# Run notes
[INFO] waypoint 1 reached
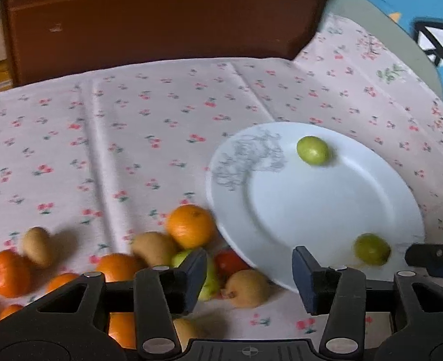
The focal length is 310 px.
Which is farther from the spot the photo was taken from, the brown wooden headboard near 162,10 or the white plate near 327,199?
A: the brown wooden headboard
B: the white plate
A: the brown wooden headboard
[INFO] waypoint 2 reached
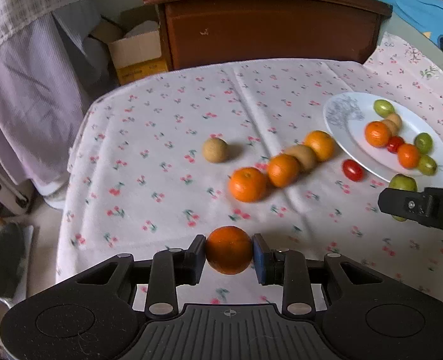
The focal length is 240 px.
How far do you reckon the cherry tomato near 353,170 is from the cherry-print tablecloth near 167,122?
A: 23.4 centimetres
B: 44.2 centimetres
A: 23.4 centimetres
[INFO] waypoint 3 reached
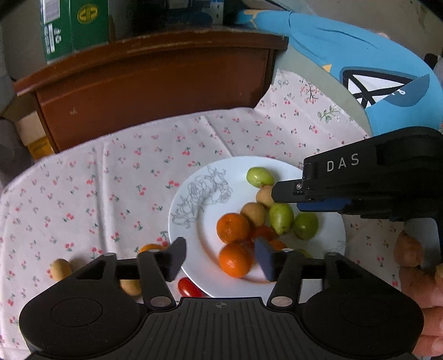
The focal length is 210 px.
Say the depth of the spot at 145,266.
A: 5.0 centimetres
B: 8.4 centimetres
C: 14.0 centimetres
B: 8.4 centimetres
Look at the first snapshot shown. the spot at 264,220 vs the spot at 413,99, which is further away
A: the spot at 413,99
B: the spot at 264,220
A: the spot at 413,99
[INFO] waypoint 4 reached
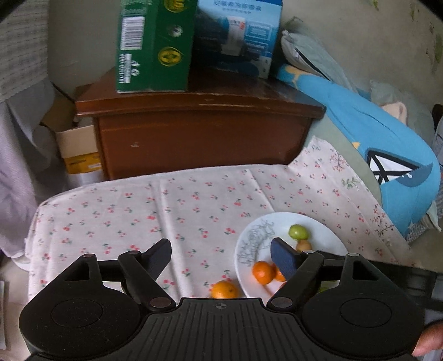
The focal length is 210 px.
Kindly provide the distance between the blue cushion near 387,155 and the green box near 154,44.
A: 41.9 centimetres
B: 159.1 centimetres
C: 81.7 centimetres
A: 41.9 centimetres
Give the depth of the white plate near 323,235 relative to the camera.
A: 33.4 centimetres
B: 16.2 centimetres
A: 33.4 centimetres
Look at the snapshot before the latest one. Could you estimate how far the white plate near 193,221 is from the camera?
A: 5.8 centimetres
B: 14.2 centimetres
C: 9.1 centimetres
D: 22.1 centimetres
D: 22.1 centimetres
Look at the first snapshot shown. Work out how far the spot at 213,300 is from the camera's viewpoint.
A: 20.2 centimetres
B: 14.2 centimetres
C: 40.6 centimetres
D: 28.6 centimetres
A: 20.2 centimetres
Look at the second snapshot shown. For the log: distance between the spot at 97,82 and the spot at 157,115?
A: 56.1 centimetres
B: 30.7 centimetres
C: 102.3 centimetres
B: 30.7 centimetres
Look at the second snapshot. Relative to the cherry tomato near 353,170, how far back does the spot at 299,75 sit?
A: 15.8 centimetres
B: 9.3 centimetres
A: 15.8 centimetres
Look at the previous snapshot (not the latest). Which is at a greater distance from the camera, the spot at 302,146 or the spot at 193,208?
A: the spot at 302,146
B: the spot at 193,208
A: the spot at 302,146
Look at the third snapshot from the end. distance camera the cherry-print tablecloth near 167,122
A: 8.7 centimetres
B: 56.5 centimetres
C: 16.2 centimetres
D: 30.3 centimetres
D: 30.3 centimetres
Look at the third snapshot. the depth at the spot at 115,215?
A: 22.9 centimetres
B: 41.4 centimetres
A: 22.9 centimetres
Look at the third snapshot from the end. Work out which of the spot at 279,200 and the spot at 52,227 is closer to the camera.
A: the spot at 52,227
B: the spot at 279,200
B: the spot at 279,200
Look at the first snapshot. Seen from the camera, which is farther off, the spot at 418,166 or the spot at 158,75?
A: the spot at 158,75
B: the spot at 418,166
A: the spot at 158,75
